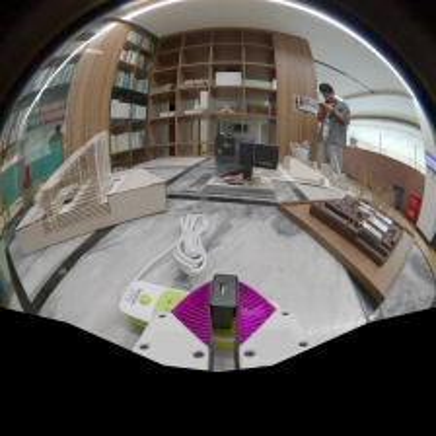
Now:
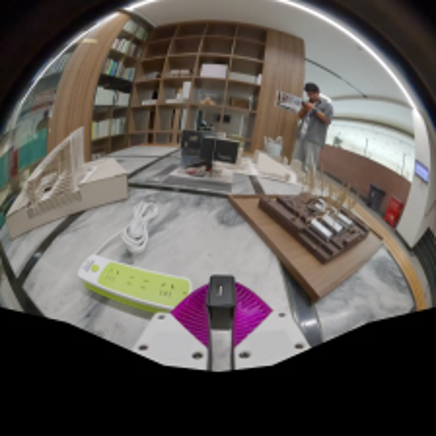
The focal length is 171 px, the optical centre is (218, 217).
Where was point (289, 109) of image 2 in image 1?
[307, 113]
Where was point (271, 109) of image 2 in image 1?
[291, 114]
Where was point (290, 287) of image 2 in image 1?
[360, 293]
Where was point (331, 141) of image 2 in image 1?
[348, 141]
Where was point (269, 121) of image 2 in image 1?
[290, 126]
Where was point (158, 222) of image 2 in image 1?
[211, 236]
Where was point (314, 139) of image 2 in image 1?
[336, 140]
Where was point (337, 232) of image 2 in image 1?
[385, 233]
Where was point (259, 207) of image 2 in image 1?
[310, 213]
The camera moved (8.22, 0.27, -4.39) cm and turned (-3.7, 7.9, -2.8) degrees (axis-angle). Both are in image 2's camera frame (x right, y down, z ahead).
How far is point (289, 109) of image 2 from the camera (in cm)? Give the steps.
In image 1: (307, 113)
Lens distortion: too large to triangulate
Estimated depth ≈ 216.4 cm
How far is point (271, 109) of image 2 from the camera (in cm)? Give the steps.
In image 1: (291, 114)
Lens distortion: too large to triangulate
Estimated depth ≈ 218.7 cm
